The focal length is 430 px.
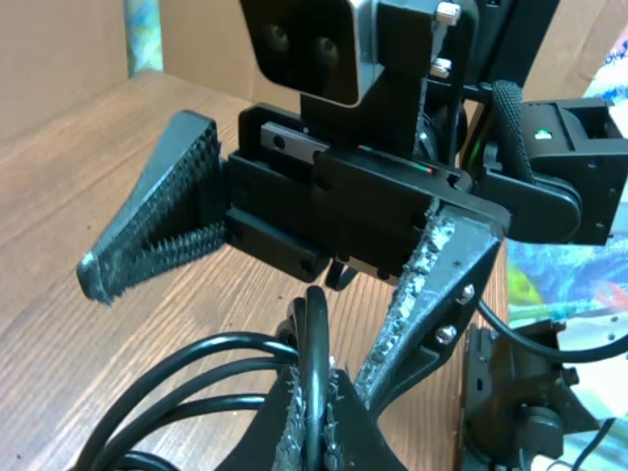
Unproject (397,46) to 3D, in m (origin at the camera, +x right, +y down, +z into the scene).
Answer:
(0.024, -0.055, 0.123)

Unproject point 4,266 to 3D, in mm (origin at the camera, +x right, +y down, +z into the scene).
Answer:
(-362, 36, 499)

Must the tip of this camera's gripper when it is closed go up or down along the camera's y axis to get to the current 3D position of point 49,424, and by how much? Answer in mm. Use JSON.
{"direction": "down", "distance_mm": 138}

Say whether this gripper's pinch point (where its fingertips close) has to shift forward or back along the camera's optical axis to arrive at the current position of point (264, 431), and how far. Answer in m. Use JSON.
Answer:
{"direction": "back", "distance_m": 0.031}

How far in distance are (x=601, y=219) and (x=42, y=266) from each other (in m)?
0.557

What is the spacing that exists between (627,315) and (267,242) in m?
0.287

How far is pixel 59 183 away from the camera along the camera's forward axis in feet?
2.025

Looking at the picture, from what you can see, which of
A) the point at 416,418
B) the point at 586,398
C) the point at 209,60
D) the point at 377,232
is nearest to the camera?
the point at 377,232

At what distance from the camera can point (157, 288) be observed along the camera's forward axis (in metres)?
0.517

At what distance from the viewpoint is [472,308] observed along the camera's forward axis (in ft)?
0.477

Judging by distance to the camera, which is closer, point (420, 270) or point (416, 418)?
point (420, 270)

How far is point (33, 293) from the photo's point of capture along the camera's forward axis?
0.480 metres

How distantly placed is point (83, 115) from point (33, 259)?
347 millimetres

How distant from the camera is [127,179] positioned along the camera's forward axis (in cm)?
65.3

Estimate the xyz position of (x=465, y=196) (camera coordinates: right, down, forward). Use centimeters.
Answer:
(5.1, -1.3, 14.3)

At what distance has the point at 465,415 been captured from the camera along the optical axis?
43.9cm

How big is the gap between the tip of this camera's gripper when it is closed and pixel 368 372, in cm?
2.2

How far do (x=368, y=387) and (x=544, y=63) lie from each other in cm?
77.7

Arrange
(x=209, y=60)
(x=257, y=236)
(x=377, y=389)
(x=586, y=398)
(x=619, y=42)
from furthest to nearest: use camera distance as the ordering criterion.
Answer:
(x=209, y=60), (x=619, y=42), (x=586, y=398), (x=257, y=236), (x=377, y=389)

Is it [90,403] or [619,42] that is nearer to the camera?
[90,403]

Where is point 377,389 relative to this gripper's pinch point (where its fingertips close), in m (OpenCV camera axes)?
(0.016, 0.007, 0.016)

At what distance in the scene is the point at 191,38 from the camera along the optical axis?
871 millimetres

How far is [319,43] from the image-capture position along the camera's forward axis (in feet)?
0.403

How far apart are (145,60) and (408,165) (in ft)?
3.067

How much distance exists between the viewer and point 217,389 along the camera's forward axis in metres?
0.437

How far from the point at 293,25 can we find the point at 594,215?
0.581ft
